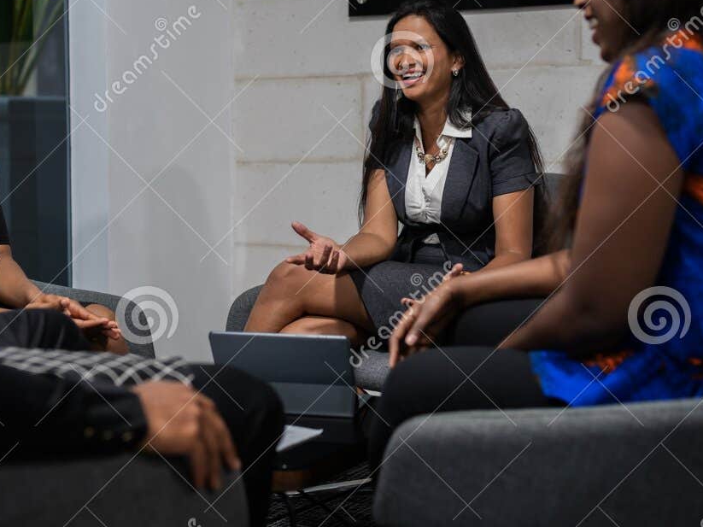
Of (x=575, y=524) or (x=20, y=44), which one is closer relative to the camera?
(x=575, y=524)

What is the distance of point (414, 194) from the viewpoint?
3238 millimetres

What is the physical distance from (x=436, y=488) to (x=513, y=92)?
2699 millimetres

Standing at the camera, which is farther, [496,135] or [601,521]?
[496,135]

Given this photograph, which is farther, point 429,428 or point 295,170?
point 295,170

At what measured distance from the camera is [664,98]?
4.46 feet

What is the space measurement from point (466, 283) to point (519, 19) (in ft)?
7.19

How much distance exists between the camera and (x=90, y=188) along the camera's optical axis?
3892 millimetres

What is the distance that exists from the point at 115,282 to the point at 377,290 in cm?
131

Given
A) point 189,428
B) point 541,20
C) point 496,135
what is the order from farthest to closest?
1. point 541,20
2. point 496,135
3. point 189,428

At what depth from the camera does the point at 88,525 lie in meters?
1.19

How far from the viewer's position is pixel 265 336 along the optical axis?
2.19 metres

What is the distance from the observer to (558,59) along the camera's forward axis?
12.5 ft

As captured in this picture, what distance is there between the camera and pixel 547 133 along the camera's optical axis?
12.6 ft

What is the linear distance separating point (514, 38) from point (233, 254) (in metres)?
1.46

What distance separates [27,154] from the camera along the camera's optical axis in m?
3.78

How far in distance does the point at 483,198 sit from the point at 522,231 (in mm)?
148

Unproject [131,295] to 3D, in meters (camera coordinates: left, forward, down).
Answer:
(0.83, 3.96, 0.12)

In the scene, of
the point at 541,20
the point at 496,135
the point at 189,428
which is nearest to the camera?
the point at 189,428

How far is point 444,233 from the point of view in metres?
3.21

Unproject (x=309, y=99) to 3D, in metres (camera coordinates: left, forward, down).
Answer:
(0.17, 4.22, -0.65)

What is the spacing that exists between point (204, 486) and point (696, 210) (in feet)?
2.38

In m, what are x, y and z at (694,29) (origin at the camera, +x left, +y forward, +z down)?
(-0.46, 1.45, -0.32)
